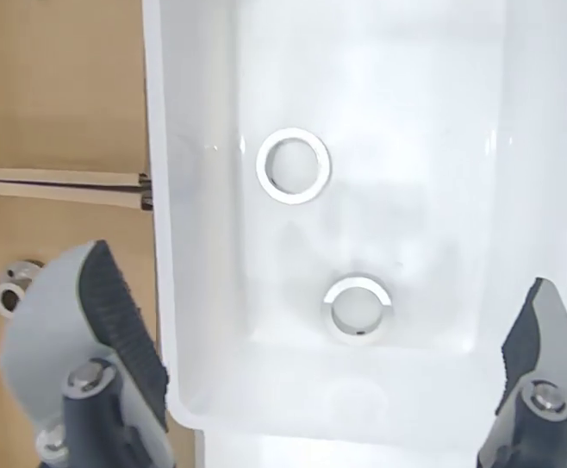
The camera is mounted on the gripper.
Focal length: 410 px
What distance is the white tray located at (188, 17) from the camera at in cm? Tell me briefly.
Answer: Looks like 22.8 centimeters.
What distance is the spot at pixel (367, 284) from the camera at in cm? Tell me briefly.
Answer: Looks like 27.8 centimeters.
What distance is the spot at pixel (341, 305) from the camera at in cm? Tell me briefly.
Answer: Looks like 29.2 centimeters.
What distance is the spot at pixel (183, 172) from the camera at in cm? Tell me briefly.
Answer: Looks like 22.8 centimeters.
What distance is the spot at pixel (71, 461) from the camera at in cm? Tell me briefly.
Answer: Looks like 7.1 centimeters.
